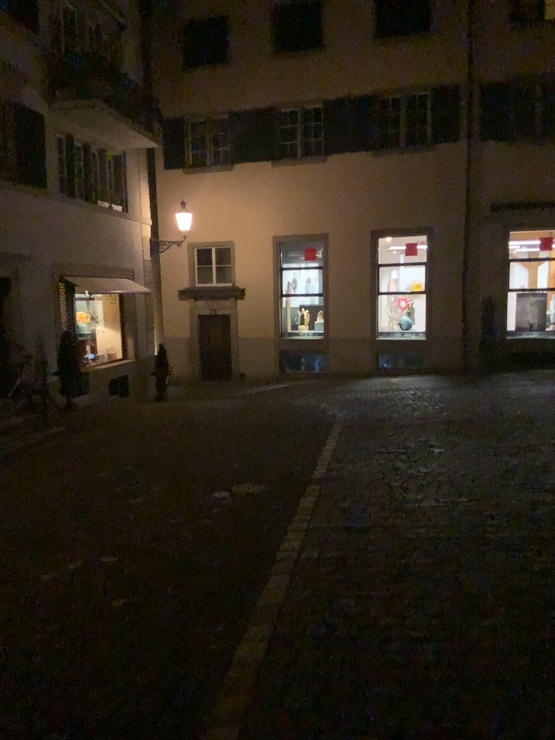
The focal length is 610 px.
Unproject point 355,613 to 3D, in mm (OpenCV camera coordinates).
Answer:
(424, 1342, 3285)

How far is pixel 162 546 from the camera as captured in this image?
4.31 m

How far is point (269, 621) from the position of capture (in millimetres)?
3236

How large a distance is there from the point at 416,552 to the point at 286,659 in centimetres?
153

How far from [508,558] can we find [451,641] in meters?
1.20

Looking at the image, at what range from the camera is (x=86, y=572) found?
387cm

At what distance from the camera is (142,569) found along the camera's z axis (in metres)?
3.93

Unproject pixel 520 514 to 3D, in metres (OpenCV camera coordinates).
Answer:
(1.88, 1.18, 4.73)

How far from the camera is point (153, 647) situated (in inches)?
118

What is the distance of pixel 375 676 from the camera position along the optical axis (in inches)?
106

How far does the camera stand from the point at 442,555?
4.02 meters

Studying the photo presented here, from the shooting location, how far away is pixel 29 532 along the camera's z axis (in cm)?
450

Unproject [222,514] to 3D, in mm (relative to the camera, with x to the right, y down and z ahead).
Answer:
(-436, 1238, 4980)

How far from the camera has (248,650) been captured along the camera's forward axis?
2.95m
